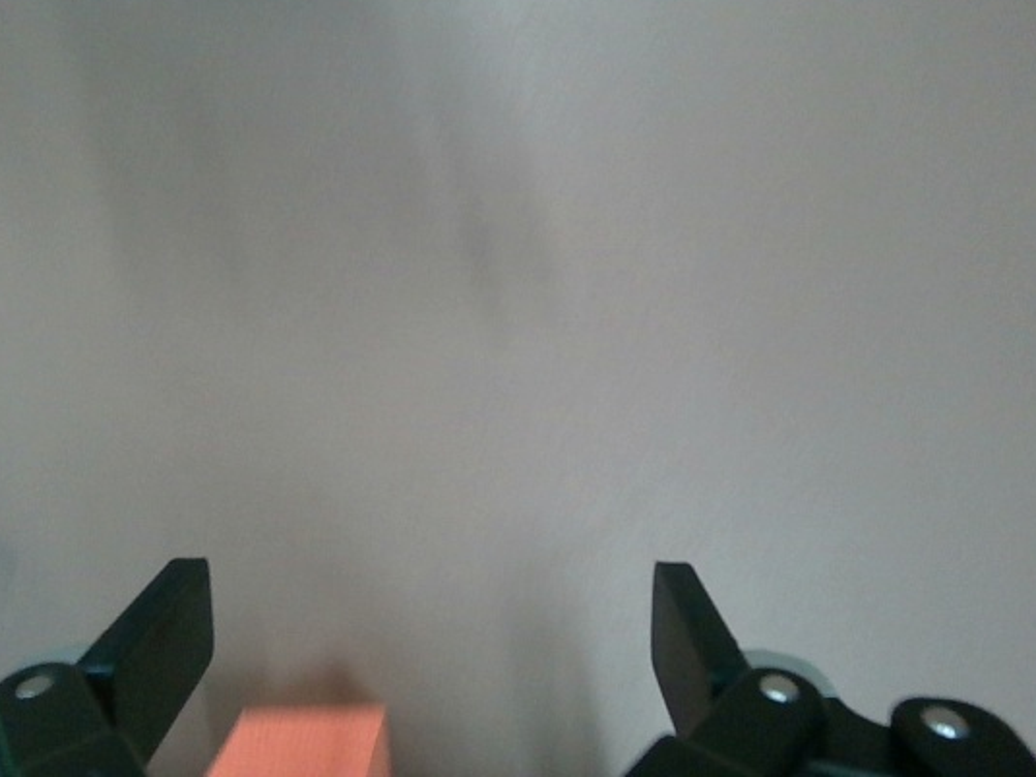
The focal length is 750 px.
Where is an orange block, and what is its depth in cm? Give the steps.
Location: (289, 739)
Edge pixels: (227, 741), (386, 741)
Apparent size = 386 - 227 = 159 px
Real size ≈ 6.2 cm
Depth = focal length · real size / apparent size = 750 · 6.2 / 159 = 29.2 cm
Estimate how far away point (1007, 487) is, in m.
0.290
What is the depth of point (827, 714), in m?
0.095
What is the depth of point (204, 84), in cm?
29.4
